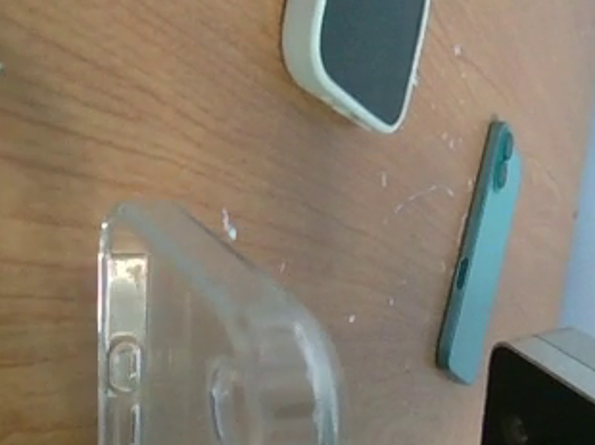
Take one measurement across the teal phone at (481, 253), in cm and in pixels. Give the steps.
Actual size ~ 14.6 cm
Endpoints: (455, 379), (508, 127)
Size in the image = sqrt((508 - 455)**2 + (379 - 127)**2) = 258 px
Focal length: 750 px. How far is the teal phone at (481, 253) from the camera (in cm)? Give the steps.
Depth = focal length * actual size / size in the image = 750 * 14.6 / 258 = 42.4 cm
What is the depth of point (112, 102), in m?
0.152
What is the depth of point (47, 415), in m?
0.149
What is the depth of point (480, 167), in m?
0.417
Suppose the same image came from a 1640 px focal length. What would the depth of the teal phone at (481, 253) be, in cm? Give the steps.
Depth = focal length * actual size / size in the image = 1640 * 14.6 / 258 = 92.8 cm
